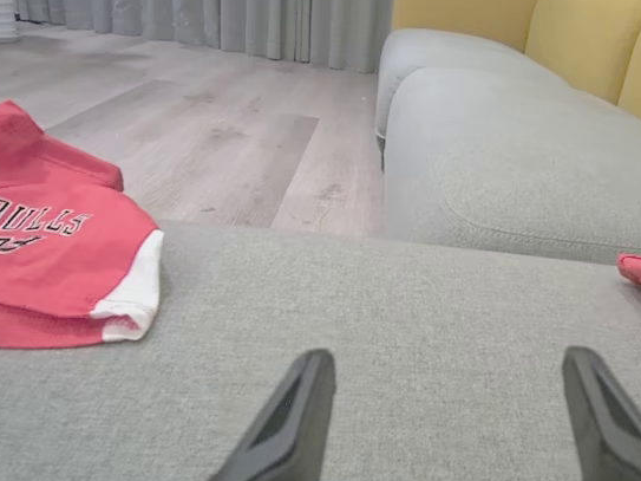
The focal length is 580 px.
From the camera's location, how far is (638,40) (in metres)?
1.493

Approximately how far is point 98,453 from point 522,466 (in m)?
0.152

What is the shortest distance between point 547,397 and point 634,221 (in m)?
0.431

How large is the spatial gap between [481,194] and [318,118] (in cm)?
180.6

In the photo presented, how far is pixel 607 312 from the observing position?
0.316 metres

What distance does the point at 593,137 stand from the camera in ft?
2.739

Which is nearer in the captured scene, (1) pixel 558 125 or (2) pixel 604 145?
(2) pixel 604 145

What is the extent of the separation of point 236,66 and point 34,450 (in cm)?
319.4

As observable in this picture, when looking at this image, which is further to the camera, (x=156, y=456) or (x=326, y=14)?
(x=326, y=14)

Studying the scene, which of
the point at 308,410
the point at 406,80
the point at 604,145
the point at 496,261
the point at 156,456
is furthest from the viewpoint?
the point at 406,80

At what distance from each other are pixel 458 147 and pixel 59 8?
3544 mm

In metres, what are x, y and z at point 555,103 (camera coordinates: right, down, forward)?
(0.447, -0.266, 1.081)

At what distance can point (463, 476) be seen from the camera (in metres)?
0.197

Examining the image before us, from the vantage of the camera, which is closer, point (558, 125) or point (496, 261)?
point (496, 261)

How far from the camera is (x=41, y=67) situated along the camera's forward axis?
8.770 ft

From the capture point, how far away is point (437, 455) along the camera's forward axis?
0.207m

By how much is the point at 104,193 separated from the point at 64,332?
138 mm

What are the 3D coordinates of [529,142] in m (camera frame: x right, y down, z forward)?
(0.286, -0.138, 0.780)

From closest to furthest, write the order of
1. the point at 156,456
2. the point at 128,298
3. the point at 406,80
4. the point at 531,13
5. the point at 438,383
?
the point at 156,456, the point at 438,383, the point at 128,298, the point at 406,80, the point at 531,13

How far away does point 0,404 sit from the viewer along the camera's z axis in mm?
235

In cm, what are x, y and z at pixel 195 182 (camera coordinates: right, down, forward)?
(-30.4, -14.0, 158.9)

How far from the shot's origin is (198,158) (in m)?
1.775

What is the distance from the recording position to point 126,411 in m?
0.230
